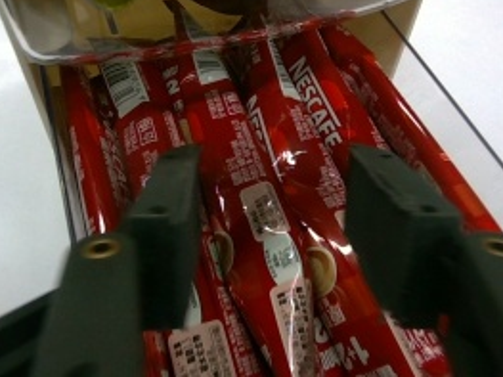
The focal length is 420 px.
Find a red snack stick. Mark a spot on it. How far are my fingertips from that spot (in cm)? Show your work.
Where the fingertips would meet: pixel (276, 175), depth ≈ 11.4 cm
Red snack stick: pixel (266, 266), depth ≈ 10.8 cm
Ahead = object depth − fingertip depth = 10.8 − 11.4 = -0.6 cm
Right of the fingertips ≈ -0.3 cm
Down from the fingertips ≈ 2.4 cm
Straight-line distance = √(ahead² + right² + down²) = √((-0.6)² + (-0.3)² + 2.4²) = 2.5 cm
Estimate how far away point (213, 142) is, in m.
0.130
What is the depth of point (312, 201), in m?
0.129
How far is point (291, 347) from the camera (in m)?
0.097
